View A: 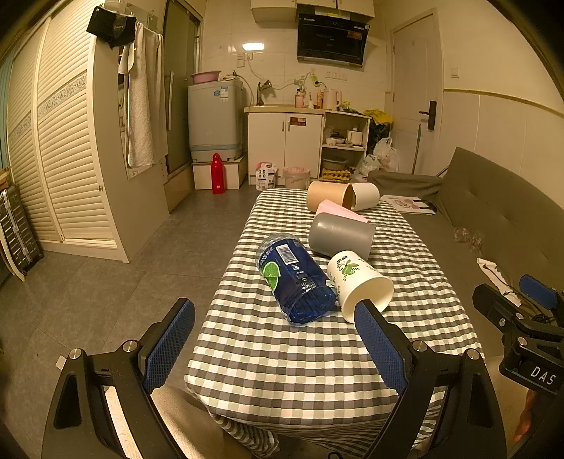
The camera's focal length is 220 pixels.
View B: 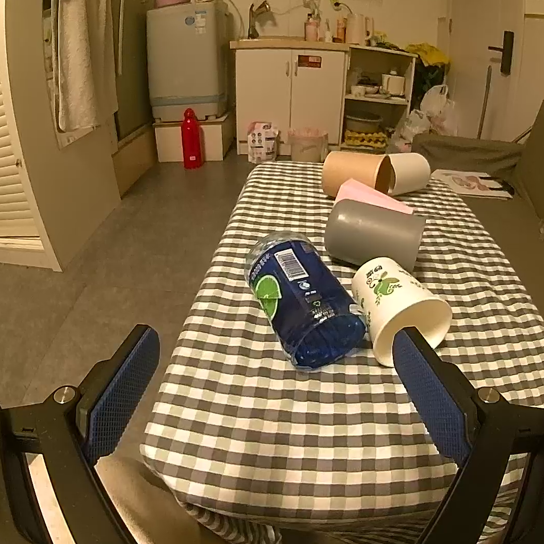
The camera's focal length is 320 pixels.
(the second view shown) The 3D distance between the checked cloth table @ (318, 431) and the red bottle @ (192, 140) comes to 1942 mm.
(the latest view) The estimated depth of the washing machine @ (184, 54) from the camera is 1662 mm.
